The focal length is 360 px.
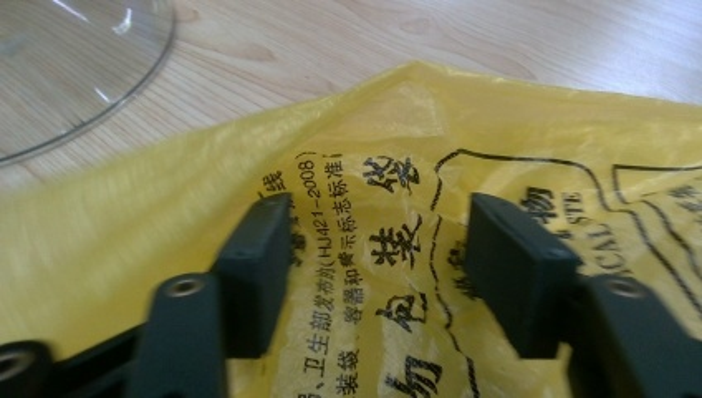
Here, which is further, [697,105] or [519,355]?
[697,105]

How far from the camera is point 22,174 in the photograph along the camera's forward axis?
4.94 inches

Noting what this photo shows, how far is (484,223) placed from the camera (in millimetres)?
86

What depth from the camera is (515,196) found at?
0.103m

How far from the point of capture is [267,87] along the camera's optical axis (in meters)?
0.147

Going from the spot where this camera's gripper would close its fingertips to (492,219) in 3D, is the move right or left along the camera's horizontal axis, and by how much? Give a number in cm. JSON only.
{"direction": "right", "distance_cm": 2.4}

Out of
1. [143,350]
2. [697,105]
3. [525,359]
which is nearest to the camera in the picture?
[143,350]

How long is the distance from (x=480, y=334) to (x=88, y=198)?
0.366 ft

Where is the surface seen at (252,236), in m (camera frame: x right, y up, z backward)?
(-0.020, -0.008, -0.076)

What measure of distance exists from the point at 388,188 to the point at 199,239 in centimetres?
5.4

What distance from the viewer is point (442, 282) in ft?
0.292

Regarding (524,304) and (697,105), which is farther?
(697,105)

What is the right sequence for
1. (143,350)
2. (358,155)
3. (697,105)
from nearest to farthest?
(143,350), (358,155), (697,105)

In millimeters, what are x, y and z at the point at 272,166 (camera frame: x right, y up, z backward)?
(-24, 10, -112)

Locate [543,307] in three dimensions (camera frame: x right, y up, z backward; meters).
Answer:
(0.037, -0.021, -0.069)

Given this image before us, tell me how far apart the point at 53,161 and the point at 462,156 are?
14.3cm

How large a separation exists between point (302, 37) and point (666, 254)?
0.154m

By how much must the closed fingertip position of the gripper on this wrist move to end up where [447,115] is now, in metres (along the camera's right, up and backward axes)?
(0.026, 0.039, -0.017)

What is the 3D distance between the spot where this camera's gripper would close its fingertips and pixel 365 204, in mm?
15

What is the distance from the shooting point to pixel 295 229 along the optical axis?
9.8 cm

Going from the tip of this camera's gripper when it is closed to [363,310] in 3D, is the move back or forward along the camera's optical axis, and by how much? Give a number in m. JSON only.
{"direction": "back", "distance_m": 0.027}

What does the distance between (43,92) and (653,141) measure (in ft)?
0.750

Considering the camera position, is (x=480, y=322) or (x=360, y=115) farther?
(x=360, y=115)

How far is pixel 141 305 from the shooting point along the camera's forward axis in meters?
0.087

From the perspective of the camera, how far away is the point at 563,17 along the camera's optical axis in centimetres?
17.2

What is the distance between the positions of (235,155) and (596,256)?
0.106 metres

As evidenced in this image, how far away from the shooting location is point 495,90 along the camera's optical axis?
0.440 ft
